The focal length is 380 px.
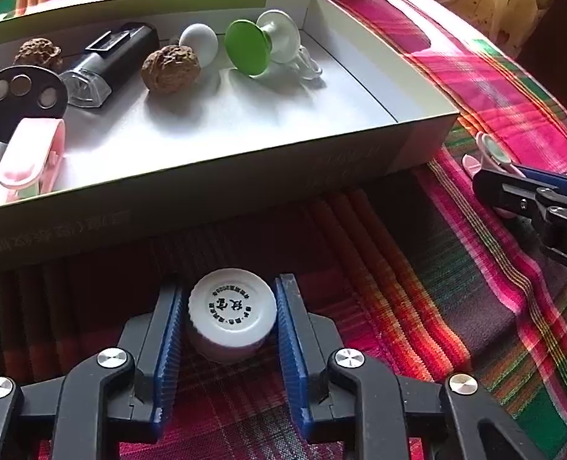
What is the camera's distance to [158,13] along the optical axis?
0.20m

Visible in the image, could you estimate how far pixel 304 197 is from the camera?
0.16 metres

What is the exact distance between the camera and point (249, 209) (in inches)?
5.93

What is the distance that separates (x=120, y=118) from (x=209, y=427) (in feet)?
0.47

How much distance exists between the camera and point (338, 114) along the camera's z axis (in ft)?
0.67

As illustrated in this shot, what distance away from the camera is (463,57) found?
0.32m

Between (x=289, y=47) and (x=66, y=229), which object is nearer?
(x=66, y=229)

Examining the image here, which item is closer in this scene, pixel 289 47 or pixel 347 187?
pixel 347 187

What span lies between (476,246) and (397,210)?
0.05m

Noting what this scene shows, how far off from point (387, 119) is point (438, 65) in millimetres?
127

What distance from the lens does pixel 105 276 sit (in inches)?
4.92

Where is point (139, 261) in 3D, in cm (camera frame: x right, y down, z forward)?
(-5.2, 1.2, 13.2)

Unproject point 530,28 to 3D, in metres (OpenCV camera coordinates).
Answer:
(0.586, -0.427, 0.641)

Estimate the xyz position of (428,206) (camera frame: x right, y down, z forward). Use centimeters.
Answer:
(7.3, -1.0, 18.2)

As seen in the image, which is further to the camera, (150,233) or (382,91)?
(382,91)

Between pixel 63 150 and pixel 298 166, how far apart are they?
105 millimetres

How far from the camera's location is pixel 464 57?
0.32 m

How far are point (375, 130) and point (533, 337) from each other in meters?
0.13

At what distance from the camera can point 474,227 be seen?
0.595ft

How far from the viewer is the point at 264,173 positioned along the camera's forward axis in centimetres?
13.5

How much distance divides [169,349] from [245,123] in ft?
0.42

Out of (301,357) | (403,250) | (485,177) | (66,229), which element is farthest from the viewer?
(485,177)

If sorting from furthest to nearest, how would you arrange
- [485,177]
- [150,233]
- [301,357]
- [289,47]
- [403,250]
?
[289,47], [485,177], [403,250], [150,233], [301,357]
